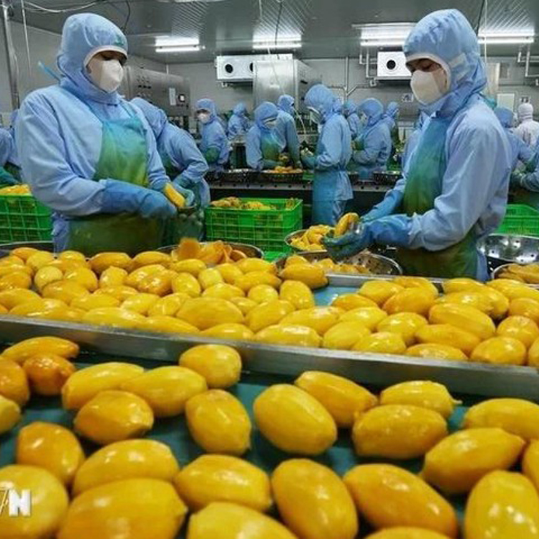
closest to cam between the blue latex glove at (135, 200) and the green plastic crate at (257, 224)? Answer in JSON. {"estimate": "blue latex glove"}
